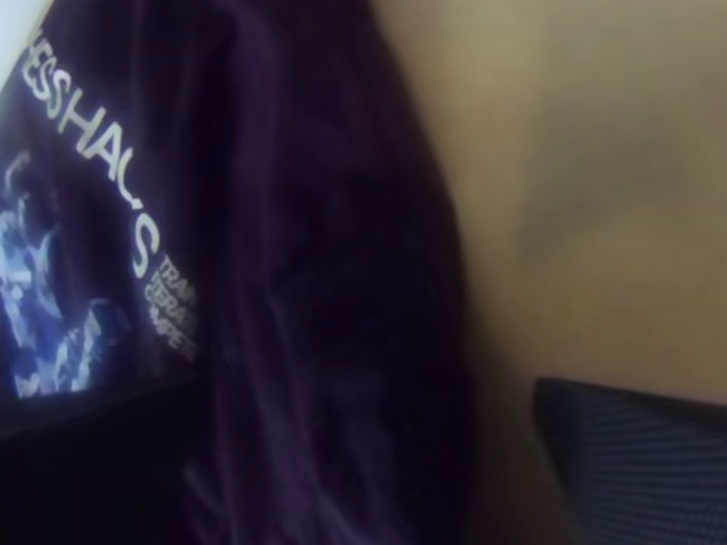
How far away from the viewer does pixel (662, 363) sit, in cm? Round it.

12 centimeters.

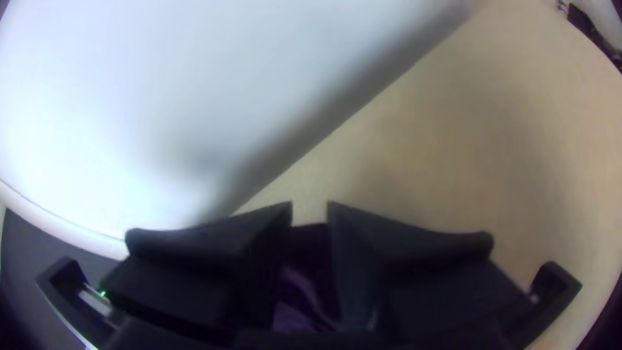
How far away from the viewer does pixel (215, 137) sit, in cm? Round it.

48 centimeters.

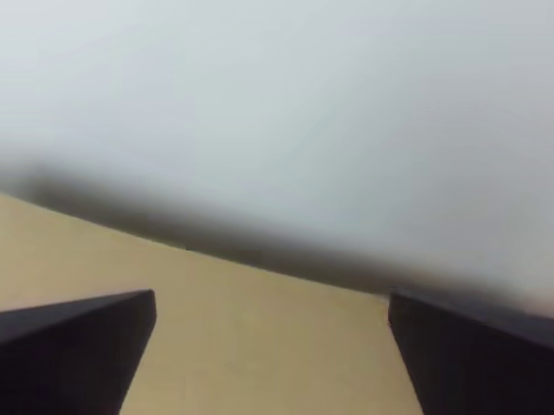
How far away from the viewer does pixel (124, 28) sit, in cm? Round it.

48 centimeters.

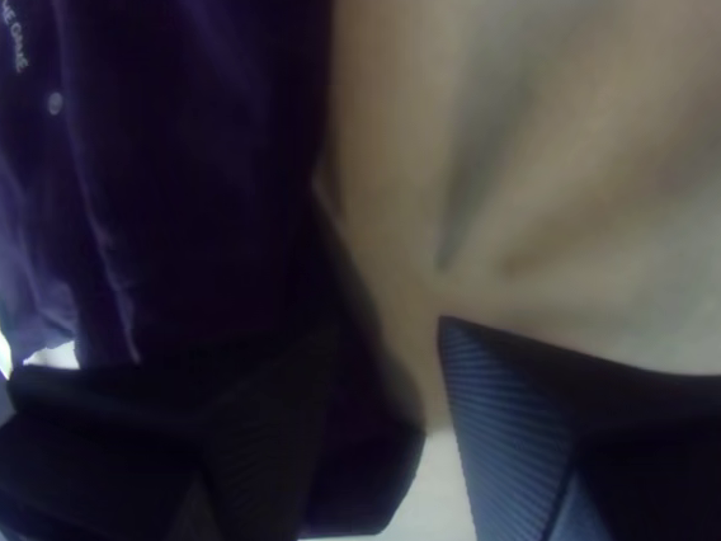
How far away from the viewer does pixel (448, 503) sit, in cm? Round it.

19 centimeters.

